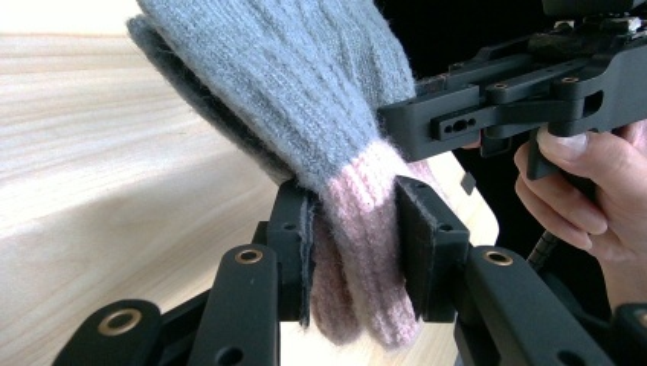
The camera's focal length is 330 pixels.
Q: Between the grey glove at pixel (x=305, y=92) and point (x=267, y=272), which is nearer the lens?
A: point (x=267, y=272)
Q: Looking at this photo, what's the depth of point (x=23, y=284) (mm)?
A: approx. 145 mm
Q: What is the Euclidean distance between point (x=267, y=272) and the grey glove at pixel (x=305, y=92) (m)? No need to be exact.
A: approx. 0.05 m
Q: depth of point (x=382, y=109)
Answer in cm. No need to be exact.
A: approx. 11 cm
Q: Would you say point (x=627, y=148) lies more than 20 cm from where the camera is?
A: no
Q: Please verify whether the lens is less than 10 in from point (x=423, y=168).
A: yes
